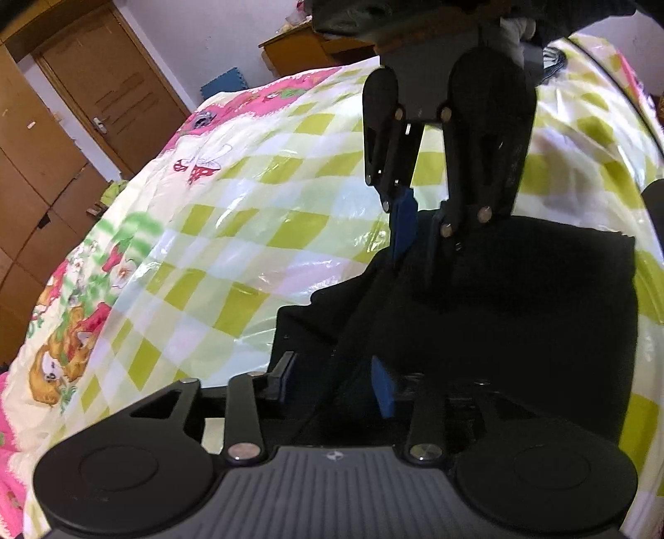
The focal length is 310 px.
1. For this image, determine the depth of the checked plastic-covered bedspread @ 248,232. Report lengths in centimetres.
About 35.8 centimetres
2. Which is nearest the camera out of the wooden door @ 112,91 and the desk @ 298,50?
The desk
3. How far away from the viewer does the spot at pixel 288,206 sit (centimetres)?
About 35.7 centimetres
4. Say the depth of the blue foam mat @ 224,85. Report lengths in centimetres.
About 190.8 centimetres
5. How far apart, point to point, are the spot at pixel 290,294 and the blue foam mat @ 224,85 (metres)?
About 2.426 metres
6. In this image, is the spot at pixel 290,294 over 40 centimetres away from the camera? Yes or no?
No
